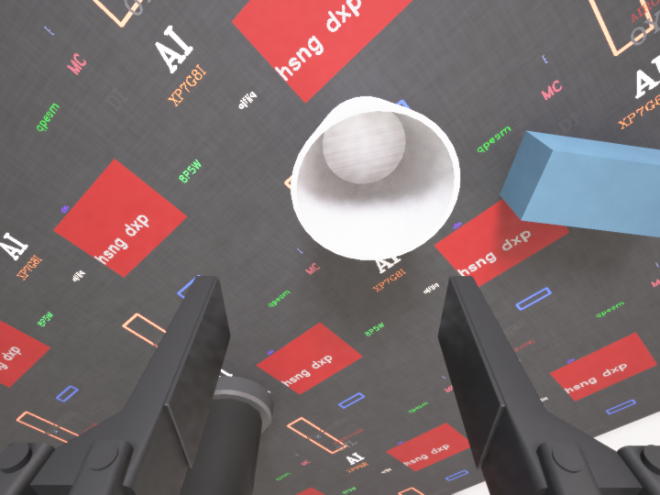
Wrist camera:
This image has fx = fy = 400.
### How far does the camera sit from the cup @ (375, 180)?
About 29.3 cm.

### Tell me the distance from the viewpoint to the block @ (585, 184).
About 25.9 cm.

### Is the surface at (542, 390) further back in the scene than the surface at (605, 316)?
Yep.

